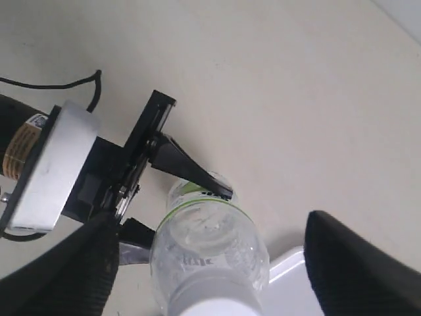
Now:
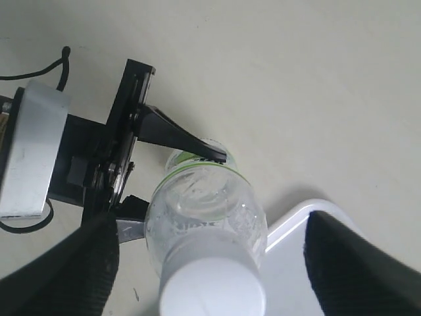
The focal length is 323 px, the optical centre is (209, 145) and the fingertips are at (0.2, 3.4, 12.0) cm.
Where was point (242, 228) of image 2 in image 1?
[240, 266]
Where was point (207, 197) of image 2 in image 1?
[213, 234]
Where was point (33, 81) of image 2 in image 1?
[69, 101]
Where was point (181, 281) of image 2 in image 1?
out of view
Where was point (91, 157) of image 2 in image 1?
[105, 176]
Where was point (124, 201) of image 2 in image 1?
[125, 223]
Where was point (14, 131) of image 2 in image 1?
[43, 146]
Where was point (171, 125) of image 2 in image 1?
[184, 156]
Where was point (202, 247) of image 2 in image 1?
[211, 288]
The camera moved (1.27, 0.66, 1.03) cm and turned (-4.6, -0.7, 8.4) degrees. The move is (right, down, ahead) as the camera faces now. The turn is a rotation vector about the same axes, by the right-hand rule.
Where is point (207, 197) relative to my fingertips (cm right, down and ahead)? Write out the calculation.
In image 1: (213, 234)
Lens distortion: small
Without the rotation = (213, 234) rotated by (4.6, 0.7, -8.4) degrees = (228, 205)
Disparity in x = 228 - 207 = 21 px
Pixels from centre = 228 - 209 = 19 px
Depth = (focal length * move right - pixels from centre * move ahead) / disparity = (323 * 1.27 - 19 * 1.03) / 21 = (410.21 - 19.57) / 21 = 390.64 / 21 = 18.6 cm
Right of the camera = (x - centre x) * depth / focal length = (207 - 209) * 18.6 / 323 = -0.1 cm
Down from the camera = (y - centre y) * depth / focal length = (197 - 145) * 18.6 / 323 = 3.0 cm
Offset = (right, down, depth) - fingertips = (-0.1, 3.0, 18.6) - (0.2, 3.4, 12.0) = (-0.3, -0.4, 6.6) cm
Between the fingers? no
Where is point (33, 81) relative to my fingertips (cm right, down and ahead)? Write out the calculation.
In image 1: (69, 101)
Lens distortion: small
Without the rotation = (69, 101) rotated by (4.6, 0.7, -8.4) degrees = (65, 96)
Disparity in x = 65 - 33 = 32 px
Pixels from centre = 65 - 209 = -144 px
Depth = (focal length * move right - pixels from centre * move ahead) / disparity = (323 * 1.27 - (-144) * 1.03) / 32 = (410.21 - (-148.32)) / 32 = 558.53 / 32 = 17.5 cm
Right of the camera = (x - centre x) * depth / focal length = (33 - 209) * 17.5 / 323 = -9.5 cm
Down from the camera = (y - centre y) * depth / focal length = (81 - 145) * 17.5 / 323 = -3.5 cm
Offset = (right, down, depth) - fingertips = (-9.5, -3.5, 17.5) - (0.2, 3.4, 12.0) = (-9.7, -6.9, 5.5) cm
Between the fingers? no
